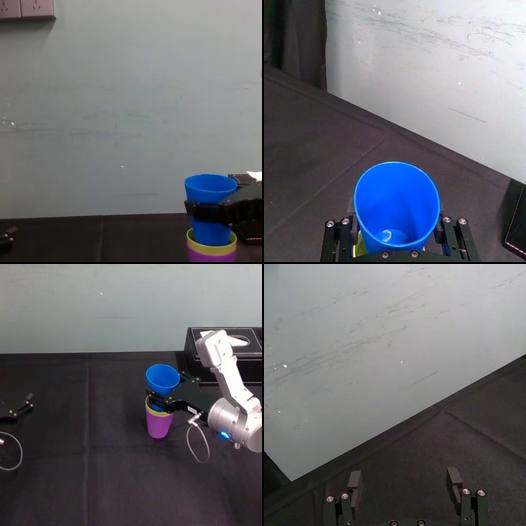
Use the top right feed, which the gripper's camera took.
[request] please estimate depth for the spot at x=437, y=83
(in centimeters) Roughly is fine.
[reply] 70 centimeters or so.
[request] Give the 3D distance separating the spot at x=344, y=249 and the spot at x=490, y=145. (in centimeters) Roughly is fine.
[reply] Close to 63 centimeters.
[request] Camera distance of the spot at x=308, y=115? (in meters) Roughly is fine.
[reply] About 0.51 meters from the camera.
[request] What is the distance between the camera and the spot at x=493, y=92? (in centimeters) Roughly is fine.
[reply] Close to 62 centimeters.
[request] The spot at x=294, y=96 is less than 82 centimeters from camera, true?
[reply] yep
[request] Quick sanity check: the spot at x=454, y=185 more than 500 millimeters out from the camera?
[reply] nope
